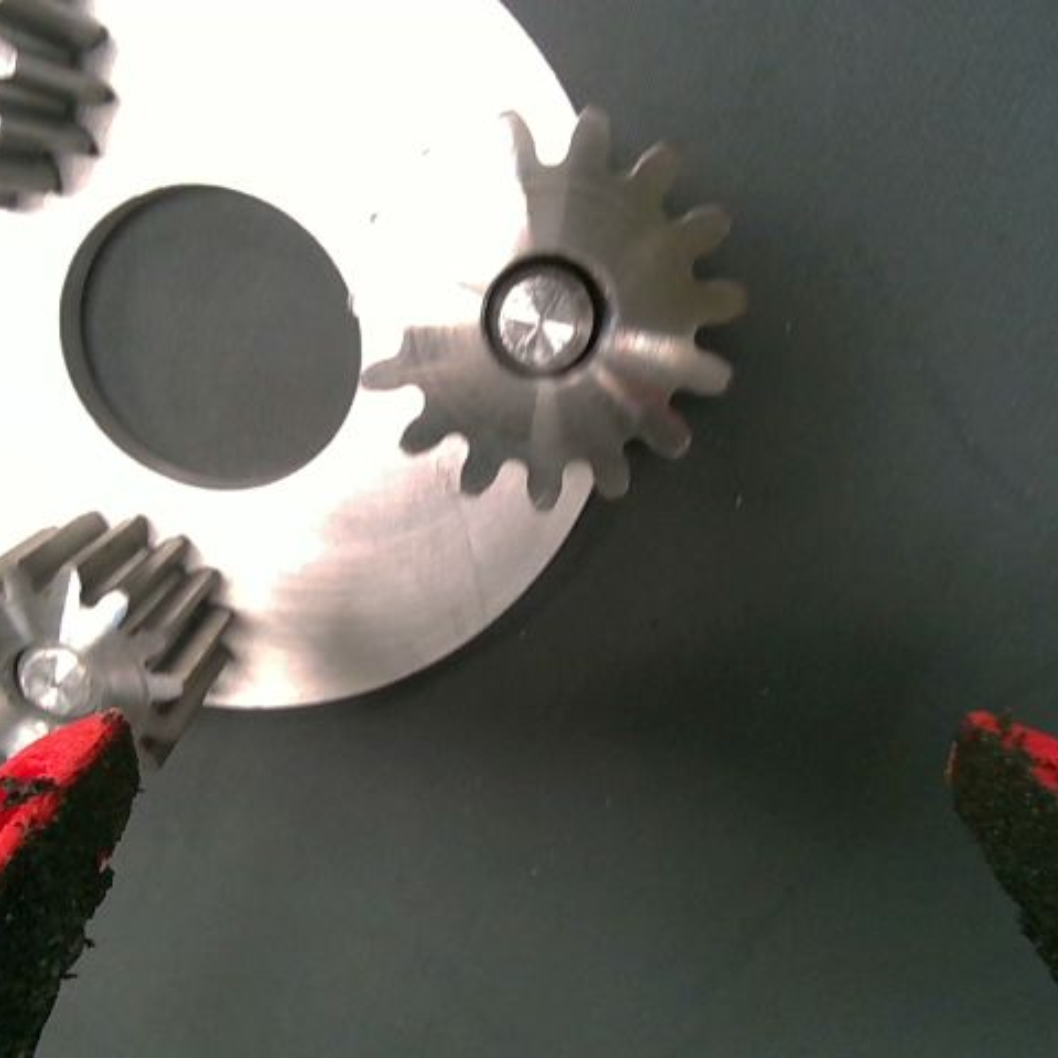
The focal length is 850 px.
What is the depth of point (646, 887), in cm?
18.4
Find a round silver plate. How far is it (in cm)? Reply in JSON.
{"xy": [360, 563], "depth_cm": 15.2}
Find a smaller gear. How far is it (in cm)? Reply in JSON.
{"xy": [556, 351], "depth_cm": 11.3}
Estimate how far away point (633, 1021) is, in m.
0.196
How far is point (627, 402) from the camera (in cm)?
11.0
